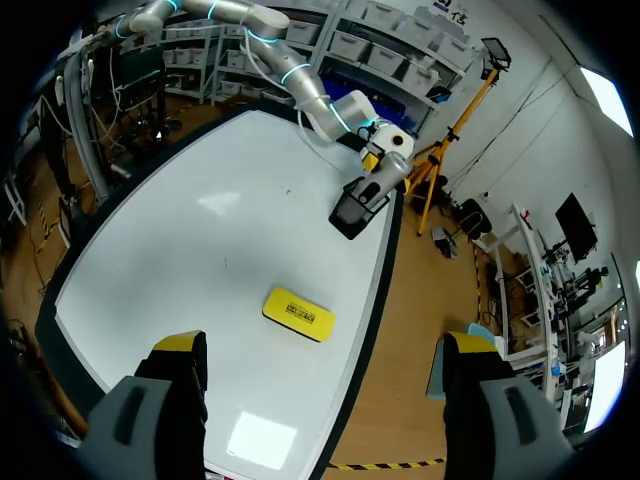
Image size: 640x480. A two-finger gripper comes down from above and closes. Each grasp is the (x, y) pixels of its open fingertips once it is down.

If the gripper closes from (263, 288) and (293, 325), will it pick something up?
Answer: No

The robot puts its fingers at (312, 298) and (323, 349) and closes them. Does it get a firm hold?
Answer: Yes

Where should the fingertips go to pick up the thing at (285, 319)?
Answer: [[288, 337], [306, 298]]

